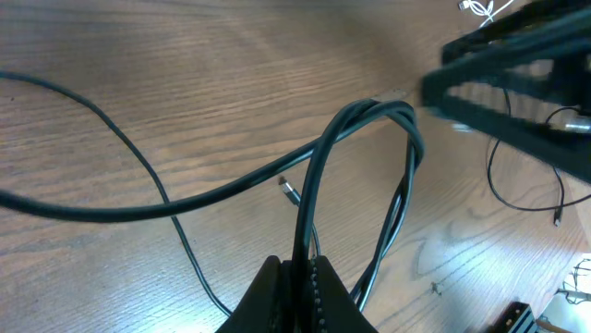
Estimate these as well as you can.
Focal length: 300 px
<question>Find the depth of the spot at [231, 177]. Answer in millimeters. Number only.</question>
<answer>327</answer>
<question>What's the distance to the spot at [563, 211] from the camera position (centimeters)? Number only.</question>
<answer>70</answer>
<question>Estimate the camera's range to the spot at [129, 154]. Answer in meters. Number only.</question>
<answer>0.28</answer>
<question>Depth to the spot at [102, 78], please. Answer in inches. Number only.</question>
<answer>11</answer>
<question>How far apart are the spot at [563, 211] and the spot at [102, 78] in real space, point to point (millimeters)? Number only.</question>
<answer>931</answer>
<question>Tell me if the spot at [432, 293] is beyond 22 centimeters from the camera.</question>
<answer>Yes</answer>
